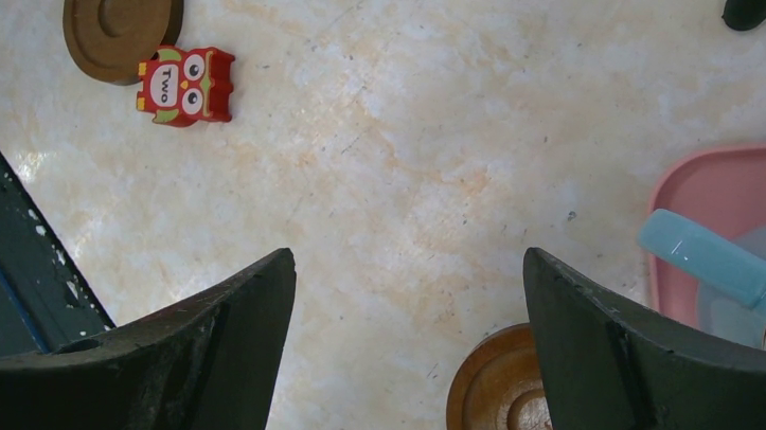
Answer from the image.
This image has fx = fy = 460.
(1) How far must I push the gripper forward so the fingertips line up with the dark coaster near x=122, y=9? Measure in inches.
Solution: 9.9
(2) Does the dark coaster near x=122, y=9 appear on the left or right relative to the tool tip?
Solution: left
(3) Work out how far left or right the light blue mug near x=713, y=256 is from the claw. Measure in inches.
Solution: 3.7 right
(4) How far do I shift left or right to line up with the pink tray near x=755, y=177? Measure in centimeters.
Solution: 16.8 right
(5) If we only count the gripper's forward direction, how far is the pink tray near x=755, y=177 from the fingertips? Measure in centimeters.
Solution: 6.9
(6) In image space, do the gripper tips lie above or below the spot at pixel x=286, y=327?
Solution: above
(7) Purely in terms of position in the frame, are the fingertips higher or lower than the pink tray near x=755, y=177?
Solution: lower
